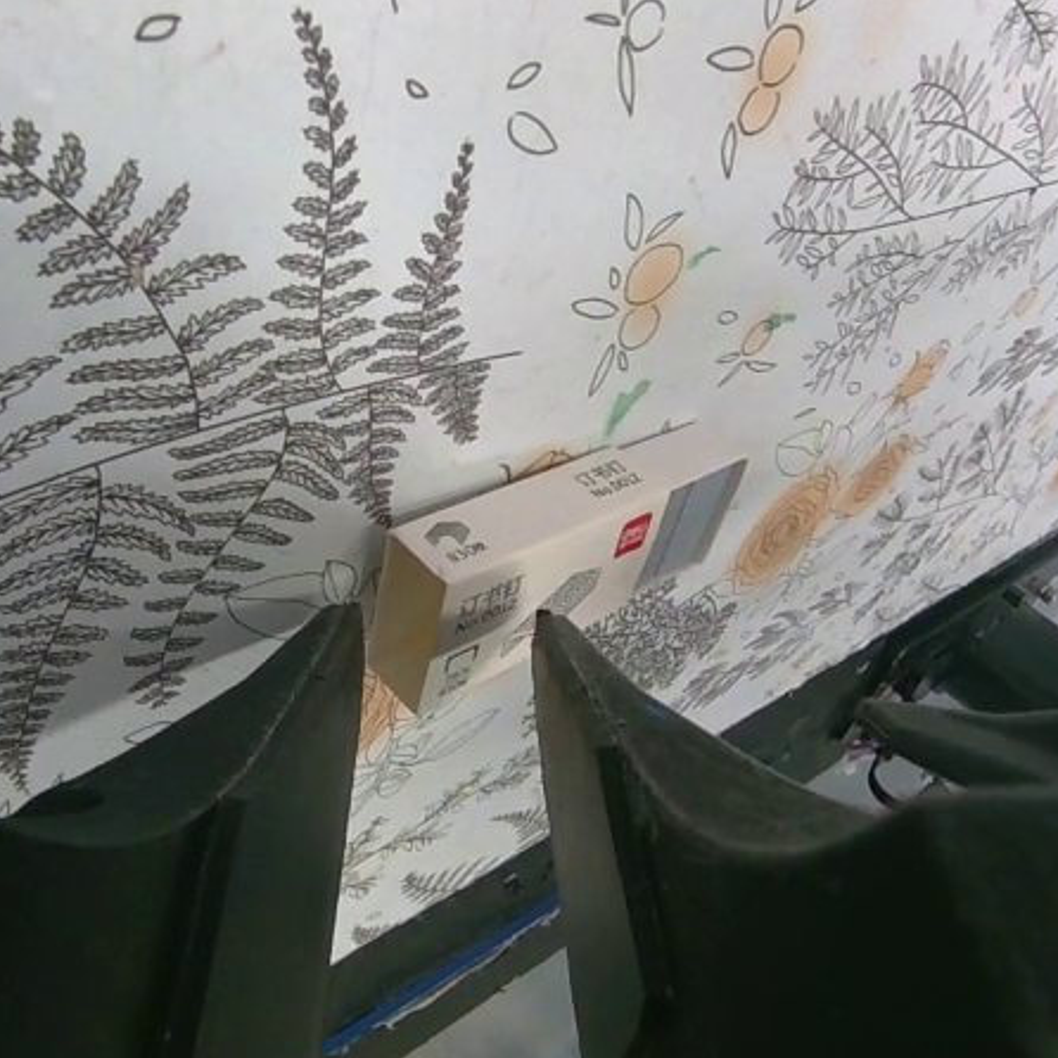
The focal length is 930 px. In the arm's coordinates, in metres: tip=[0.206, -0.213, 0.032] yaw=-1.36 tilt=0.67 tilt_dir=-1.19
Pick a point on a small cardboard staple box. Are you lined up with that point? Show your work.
Small cardboard staple box: at (577, 534)
Going straight down, the gripper lands at: (447, 631)
Gap right in the picture ~ 0.027 m
Gap up in the picture ~ 0.006 m
Picture right, in the arm's axes = (cos(yaw), sin(yaw)) = (cos(-1.36), sin(-1.36)) = (0.209, -0.978)
Picture up, in the arm's axes = (-sin(yaw), cos(yaw)) = (0.978, 0.209)
Move = gap right * picture right + gap up * picture up = 0.027 * (0.209, -0.978) + 0.006 * (0.978, 0.209) = (0.012, -0.025) m
New position = tip + move = (0.206, -0.213) + (0.012, -0.025) = (0.218, -0.238) m
Length of the move = sqrt(0.012**2 + (-0.025)**2) = 0.028 m
Lined up (within 0.02 m)? 0.028 >= 0.02, so no
